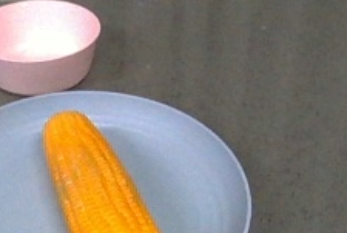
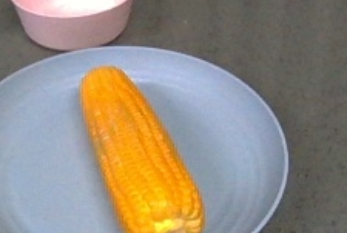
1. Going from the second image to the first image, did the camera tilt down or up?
Up
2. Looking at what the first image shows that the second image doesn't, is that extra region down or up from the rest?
Up
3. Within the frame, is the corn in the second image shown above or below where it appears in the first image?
Above
